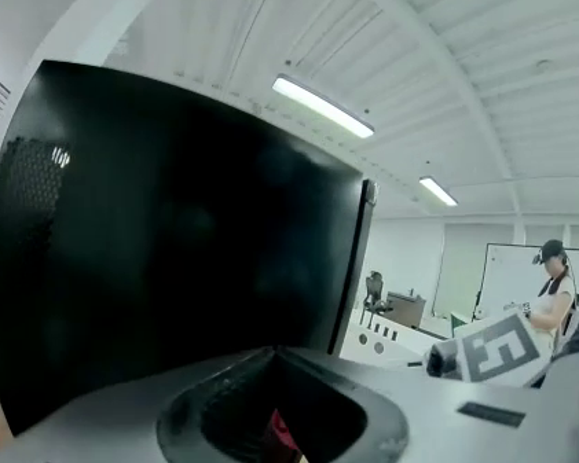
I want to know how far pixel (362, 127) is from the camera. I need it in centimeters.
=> Approx. 213.6 cm
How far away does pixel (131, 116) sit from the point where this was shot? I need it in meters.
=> Approx. 0.129 m
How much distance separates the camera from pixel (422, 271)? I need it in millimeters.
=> Approx. 4522 mm
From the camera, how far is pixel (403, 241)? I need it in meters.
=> Approx. 5.060 m
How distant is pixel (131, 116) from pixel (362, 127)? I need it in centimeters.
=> Approx. 245.2 cm
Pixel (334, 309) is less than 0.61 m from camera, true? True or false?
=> True
